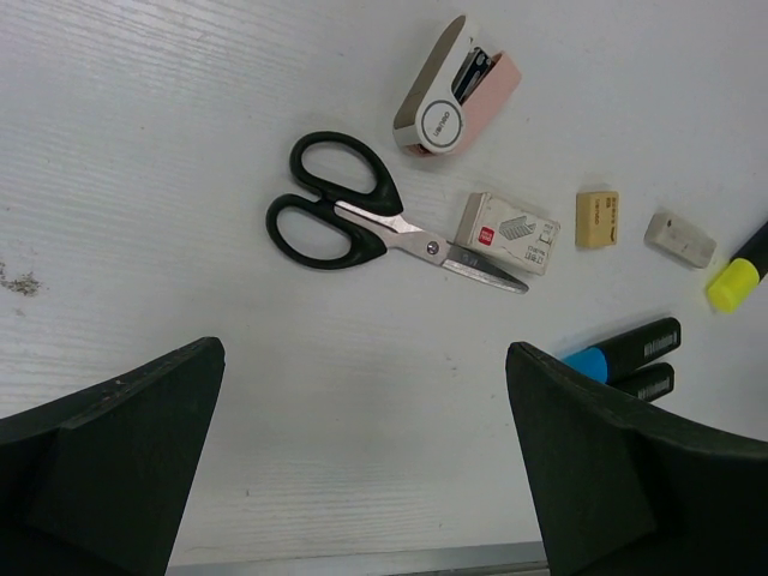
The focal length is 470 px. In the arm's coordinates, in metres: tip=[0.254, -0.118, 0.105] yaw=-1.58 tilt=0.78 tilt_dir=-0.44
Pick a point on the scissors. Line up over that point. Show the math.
Scissors: at (369, 219)
Where the gripper would land: (297, 297)
Gap right in the picture: about 0.036 m
Gap up in the picture: about 0.038 m
Picture right, in the arm's axes = (cos(yaw), sin(yaw)) = (cos(-1.58), sin(-1.58)) = (-0.009, -1.000)
Picture up, in the arm's axes = (-sin(yaw), cos(yaw)) = (1.000, -0.009)
Move = gap right * picture right + gap up * picture up = 0.036 * (-0.009, -1.000) + 0.038 * (1.000, -0.009) = (0.038, -0.036) m
New position = tip + move = (0.254, -0.118) + (0.038, -0.036) = (0.292, -0.154) m
Length of the move = sqrt(0.038^2 + (-0.036)^2) = 0.052 m
Lined up before the move (within 0.02 m)? 0.052 >= 0.02, so no
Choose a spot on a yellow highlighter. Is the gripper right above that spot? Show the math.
Yellow highlighter: at (739, 279)
Where the gripper would land: (297, 297)
Gap right in the picture: about 0.310 m
Gap up in the picture: about -0.004 m
Picture right, in the arm's axes = (cos(yaw), sin(yaw)) = (cos(-1.58), sin(-1.58)) = (-0.009, -1.000)
Picture up, in the arm's axes = (-sin(yaw), cos(yaw)) = (1.000, -0.009)
Move = gap right * picture right + gap up * picture up = 0.310 * (-0.009, -1.000) + (-0.004) * (1.000, -0.009) = (-0.007, -0.310) m
New position = tip + move = (0.254, -0.118) + (-0.007, -0.310) = (0.247, -0.428) m
Length of the move = sqrt((-0.007)^2 + (-0.310)^2) = 0.310 m
Lined up (within 0.02 m)? 0.310 >= 0.02, so no
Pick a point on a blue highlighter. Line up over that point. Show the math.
Blue highlighter: at (609, 360)
Where the gripper would land: (297, 297)
Gap right in the picture: about 0.194 m
Gap up in the picture: about -0.051 m
Picture right, in the arm's axes = (cos(yaw), sin(yaw)) = (cos(-1.58), sin(-1.58)) = (-0.009, -1.000)
Picture up, in the arm's axes = (-sin(yaw), cos(yaw)) = (1.000, -0.009)
Move = gap right * picture right + gap up * picture up = 0.194 * (-0.009, -1.000) + (-0.051) * (1.000, -0.009) = (-0.053, -0.194) m
New position = tip + move = (0.254, -0.118) + (-0.053, -0.194) = (0.201, -0.312) m
Length of the move = sqrt((-0.053)^2 + (-0.194)^2) = 0.201 m
Lined up before the move (within 0.02 m)? 0.201 >= 0.02, so no
